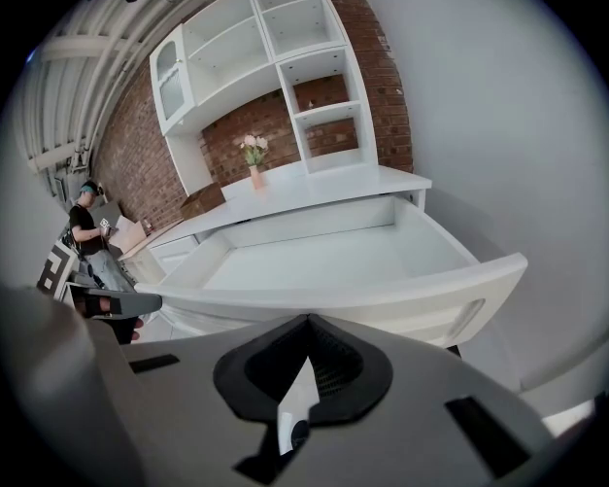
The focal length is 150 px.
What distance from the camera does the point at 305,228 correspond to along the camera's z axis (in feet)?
1.31

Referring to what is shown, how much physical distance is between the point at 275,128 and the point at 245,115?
22.3cm

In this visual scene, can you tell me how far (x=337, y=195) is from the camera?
0.26 m

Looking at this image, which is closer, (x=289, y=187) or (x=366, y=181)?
(x=366, y=181)

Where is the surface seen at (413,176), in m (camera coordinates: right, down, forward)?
(0.232, -0.144, 0.253)

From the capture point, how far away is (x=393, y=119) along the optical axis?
1.941ft

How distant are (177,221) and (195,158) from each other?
773 mm

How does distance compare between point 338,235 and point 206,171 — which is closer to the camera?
point 338,235

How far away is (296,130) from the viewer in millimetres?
483

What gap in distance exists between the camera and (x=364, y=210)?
1.132ft

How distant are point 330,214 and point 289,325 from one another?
1.028 feet

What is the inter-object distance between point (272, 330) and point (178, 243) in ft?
1.72

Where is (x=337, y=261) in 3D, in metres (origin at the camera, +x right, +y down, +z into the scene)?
(0.067, 0.038, 0.293)

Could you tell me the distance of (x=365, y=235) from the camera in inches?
13.60

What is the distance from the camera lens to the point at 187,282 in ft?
1.05

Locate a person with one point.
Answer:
(87, 228)

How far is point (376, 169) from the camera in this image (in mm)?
403

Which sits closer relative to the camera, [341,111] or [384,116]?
[341,111]
